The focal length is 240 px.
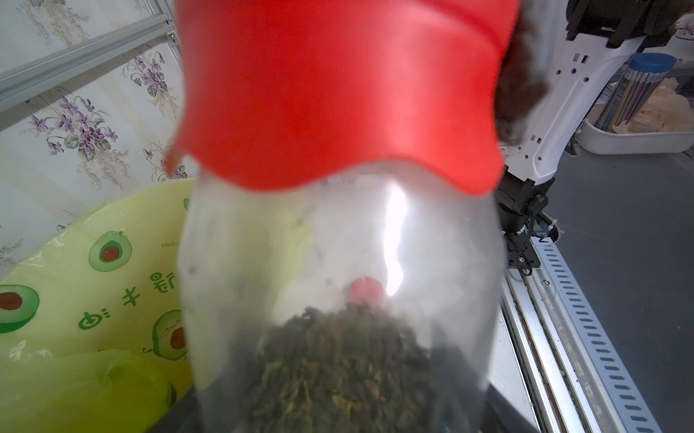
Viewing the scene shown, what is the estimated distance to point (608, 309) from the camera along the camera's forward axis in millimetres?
409

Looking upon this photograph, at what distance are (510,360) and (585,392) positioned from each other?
0.092 metres

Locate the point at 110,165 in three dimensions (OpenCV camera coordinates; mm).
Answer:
(-475, -92, 499)

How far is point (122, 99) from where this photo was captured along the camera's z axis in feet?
1.700

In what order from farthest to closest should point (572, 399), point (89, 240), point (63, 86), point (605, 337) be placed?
point (63, 86)
point (605, 337)
point (572, 399)
point (89, 240)

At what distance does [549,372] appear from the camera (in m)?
0.366

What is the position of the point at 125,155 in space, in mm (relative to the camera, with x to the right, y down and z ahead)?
(-469, -118, 526)

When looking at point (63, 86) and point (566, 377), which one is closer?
point (566, 377)

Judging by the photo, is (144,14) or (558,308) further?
(144,14)

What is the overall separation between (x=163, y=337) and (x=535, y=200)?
0.580 metres

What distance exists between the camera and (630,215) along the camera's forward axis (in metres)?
0.503

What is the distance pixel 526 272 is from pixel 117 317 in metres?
0.634

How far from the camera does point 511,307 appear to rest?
428 millimetres

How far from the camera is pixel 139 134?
556 mm

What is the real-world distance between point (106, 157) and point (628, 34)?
2.555 feet

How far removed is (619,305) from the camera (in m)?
0.410

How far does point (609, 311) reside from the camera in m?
0.406

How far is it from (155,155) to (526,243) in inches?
32.58

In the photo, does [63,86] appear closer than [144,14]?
Yes

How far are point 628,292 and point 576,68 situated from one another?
404 mm

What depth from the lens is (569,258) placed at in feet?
1.529

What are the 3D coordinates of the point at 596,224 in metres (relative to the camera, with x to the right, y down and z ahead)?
(0.521, 0.020, 0.499)

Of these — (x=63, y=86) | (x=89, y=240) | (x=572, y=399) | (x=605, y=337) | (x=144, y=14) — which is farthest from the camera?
(x=144, y=14)
